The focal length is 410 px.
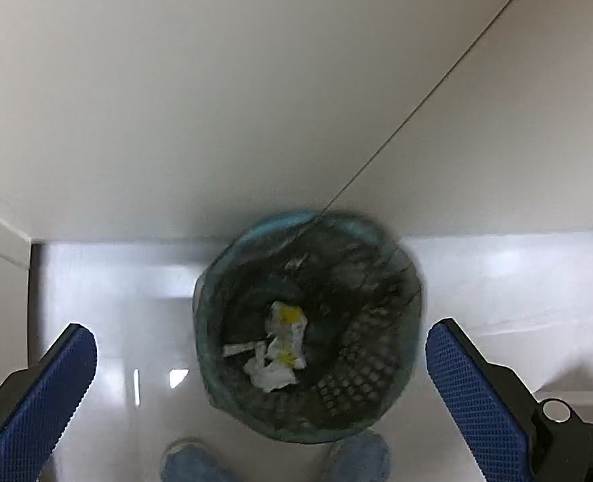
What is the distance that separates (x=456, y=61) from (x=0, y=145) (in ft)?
1.055

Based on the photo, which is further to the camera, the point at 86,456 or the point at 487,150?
the point at 86,456

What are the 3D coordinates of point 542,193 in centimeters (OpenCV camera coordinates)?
(34.1, -6.0, 49.4)

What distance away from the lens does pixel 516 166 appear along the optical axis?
38.5cm

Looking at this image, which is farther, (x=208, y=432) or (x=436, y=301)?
(x=436, y=301)

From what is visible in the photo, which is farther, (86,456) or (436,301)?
(436,301)

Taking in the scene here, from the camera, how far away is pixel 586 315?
2.898ft

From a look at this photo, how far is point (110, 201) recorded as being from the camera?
1.315 ft

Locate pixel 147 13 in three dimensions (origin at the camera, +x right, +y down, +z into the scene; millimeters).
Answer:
(-66, -103, 157)

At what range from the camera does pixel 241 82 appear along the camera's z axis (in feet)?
0.738

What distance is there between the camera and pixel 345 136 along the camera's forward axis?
305 mm

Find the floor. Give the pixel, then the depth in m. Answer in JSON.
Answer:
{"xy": [116, 313], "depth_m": 0.657}

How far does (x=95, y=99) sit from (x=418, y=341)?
0.438 meters

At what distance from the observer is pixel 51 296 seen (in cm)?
63.3

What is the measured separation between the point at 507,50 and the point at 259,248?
0.389m

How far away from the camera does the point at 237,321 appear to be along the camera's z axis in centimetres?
64.4

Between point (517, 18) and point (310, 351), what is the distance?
57.2cm

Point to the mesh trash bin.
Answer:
(308, 327)

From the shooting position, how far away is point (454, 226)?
25.58 inches
